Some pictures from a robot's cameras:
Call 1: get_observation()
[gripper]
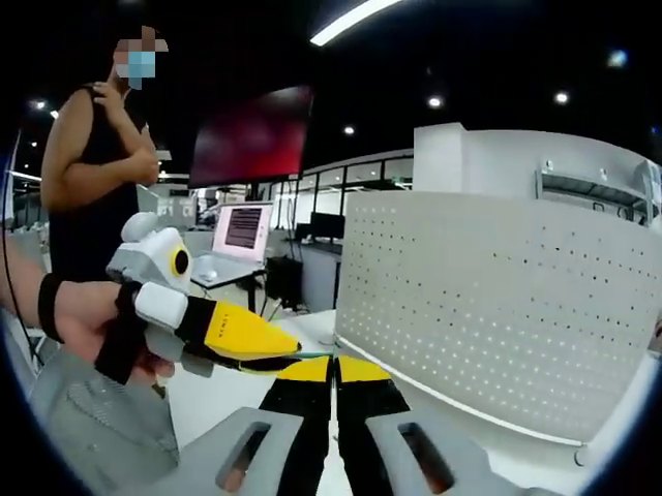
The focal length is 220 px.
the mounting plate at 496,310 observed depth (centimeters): 26
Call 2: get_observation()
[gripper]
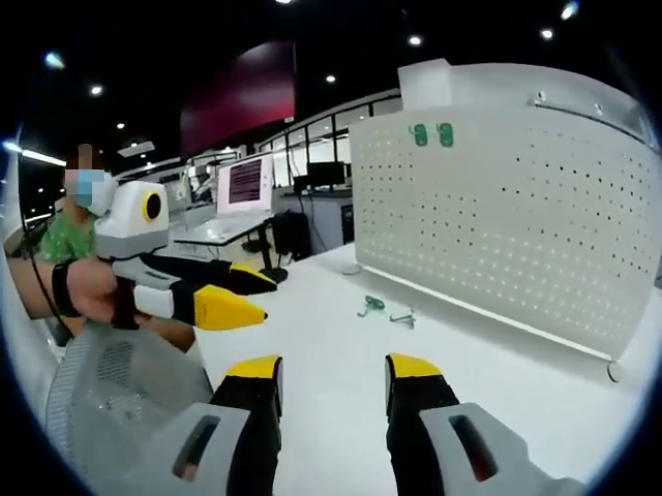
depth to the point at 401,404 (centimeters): 6
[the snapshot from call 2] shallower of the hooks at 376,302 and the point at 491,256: point at 491,256
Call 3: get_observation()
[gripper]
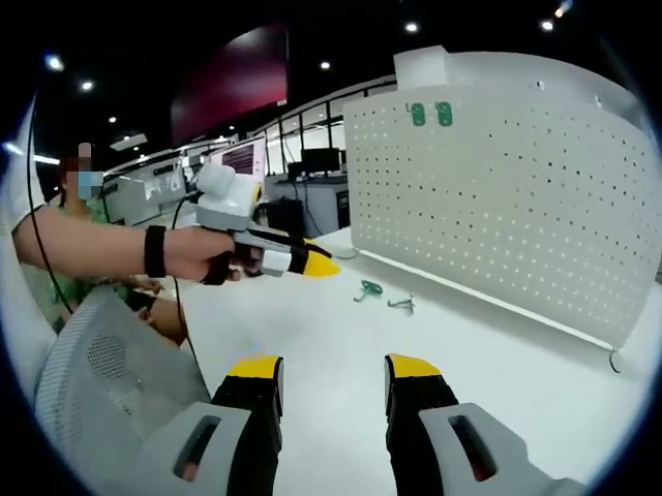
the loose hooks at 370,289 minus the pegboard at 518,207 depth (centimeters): 15
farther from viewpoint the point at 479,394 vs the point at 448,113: point at 448,113
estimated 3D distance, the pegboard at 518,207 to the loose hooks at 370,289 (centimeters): 30
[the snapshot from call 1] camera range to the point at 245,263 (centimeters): 78
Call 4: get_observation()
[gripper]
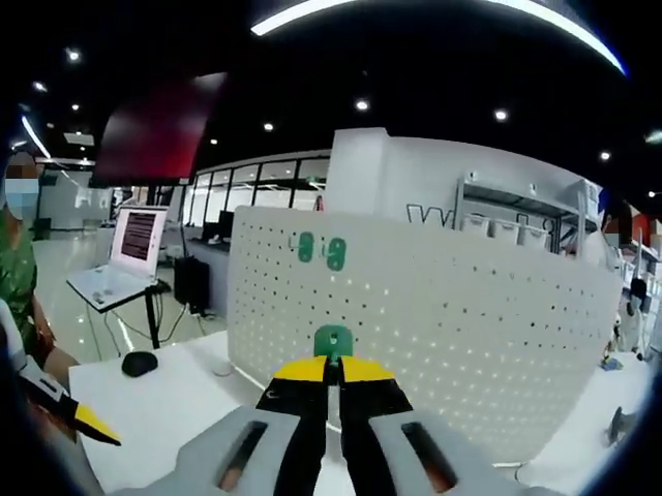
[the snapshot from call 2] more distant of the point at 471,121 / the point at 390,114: point at 390,114
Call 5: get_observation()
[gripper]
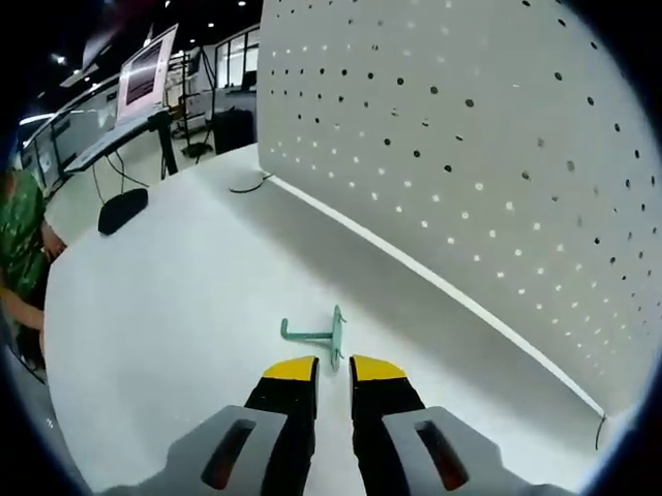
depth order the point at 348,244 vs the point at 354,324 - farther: point at 348,244
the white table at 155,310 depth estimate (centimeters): 14
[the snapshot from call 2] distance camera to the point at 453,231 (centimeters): 35
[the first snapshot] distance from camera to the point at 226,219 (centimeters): 86
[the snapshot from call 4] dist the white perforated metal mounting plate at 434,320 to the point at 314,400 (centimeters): 22
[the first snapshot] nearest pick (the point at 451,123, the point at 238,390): point at 238,390
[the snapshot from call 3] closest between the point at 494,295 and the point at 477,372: point at 477,372
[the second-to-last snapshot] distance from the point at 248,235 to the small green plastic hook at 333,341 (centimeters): 32
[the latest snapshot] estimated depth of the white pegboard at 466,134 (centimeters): 11
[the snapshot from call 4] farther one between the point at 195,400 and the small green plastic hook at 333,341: point at 195,400
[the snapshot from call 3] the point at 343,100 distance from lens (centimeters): 358
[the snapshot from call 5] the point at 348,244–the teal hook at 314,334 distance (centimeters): 10
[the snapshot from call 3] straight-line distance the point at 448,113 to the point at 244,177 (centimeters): 33
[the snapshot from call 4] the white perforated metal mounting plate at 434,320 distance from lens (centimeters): 24
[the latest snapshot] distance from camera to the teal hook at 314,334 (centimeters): 14
